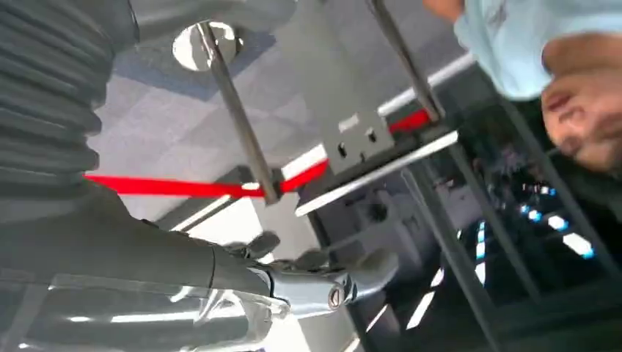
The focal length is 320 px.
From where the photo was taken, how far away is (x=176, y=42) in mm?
1663

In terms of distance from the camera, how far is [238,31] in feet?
5.844
